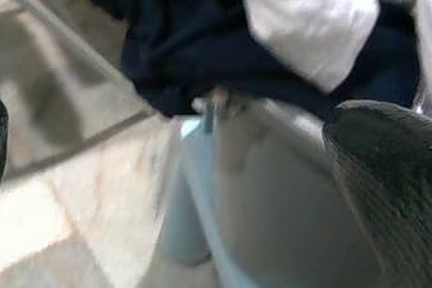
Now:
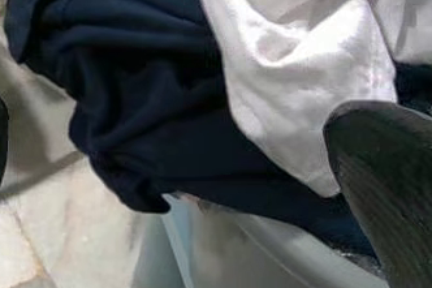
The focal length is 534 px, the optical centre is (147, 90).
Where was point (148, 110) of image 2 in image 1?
[192, 25]
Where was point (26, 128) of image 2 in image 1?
[63, 106]
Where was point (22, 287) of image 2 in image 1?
[57, 246]
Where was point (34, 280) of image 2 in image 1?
[68, 240]
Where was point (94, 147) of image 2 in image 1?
[146, 63]
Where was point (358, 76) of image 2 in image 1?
out of view
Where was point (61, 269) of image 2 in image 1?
[92, 231]
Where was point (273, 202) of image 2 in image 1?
[283, 90]
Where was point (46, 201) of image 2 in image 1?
[79, 172]
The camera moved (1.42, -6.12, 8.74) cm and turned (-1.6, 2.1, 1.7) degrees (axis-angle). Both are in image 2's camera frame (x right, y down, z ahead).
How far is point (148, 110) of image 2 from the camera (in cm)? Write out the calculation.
Match in image 1: (192, 25)
Lens distortion: small
Corrected for the turn = (192, 25) rotated by (1.6, -2.1, -1.7) degrees = (170, 9)
Shift in y = 9 - 110 = -101 px
Pixels from centre = 9 - 90 = -81 px
Depth = (focal length × move down - pixels from centre × move ahead) / shift = (534 × (-6.12) - (-81) × 8.74) / (-101) = (-3268.08 - (-707.94)) / (-101) = -2560.14 / (-101) = 25.3 cm
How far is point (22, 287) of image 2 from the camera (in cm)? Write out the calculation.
Match in image 1: (57, 246)
Lens distortion: small
Corrected for the turn = (57, 246) rotated by (1.6, -2.1, -1.7) degrees = (42, 234)
Shift in y = 234 - 287 = -53 px
Pixels from centre = 234 - 90 = 144 px
Depth = (focal length × move down - pixels from centre × move ahead) / shift = (534 × (-6.12) - 144 × 8.74) / (-53) = (-3268.08 - 1258.56) / (-53) = -4526.64 / (-53) = 85.4 cm
